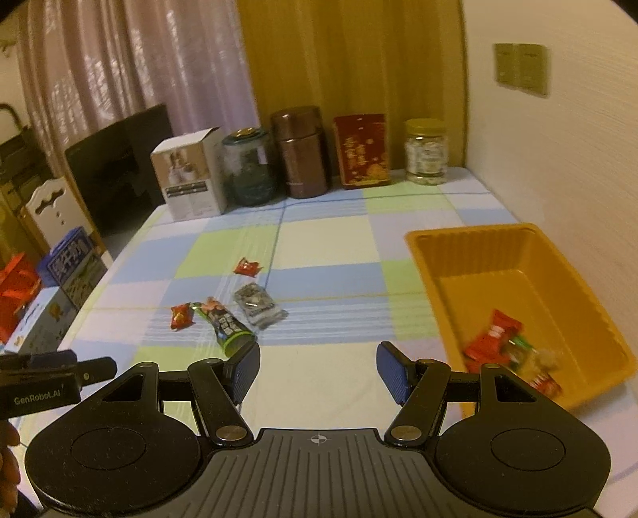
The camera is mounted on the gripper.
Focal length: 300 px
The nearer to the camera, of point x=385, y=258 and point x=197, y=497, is point x=197, y=497.
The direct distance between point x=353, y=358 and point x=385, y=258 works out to 7.2 inches.
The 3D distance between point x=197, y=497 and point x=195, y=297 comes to 17.2 inches.
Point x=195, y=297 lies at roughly 17.2 inches from the camera.
